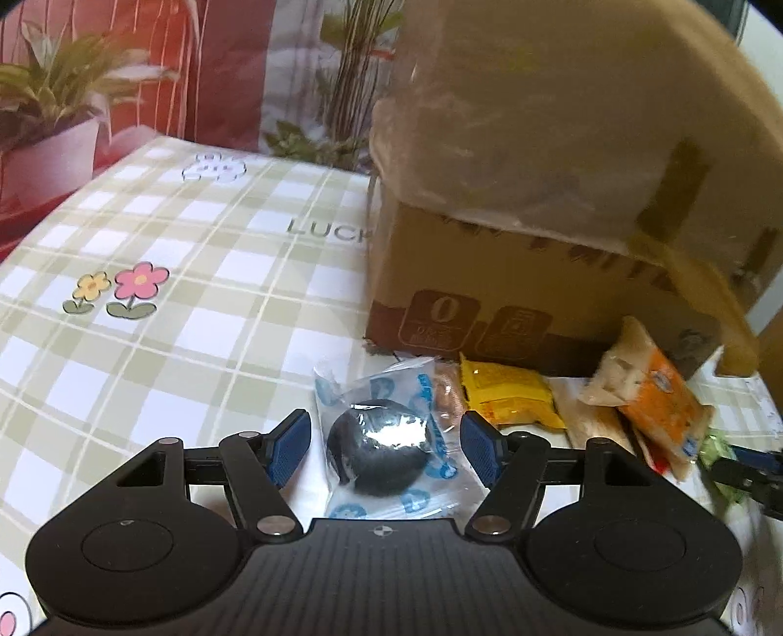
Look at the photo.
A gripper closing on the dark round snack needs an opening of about 44 mm.
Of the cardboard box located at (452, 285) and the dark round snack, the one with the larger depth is the cardboard box.
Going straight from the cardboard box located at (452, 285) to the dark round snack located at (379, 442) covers 80 mm.
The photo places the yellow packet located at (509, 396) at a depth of 191 mm.
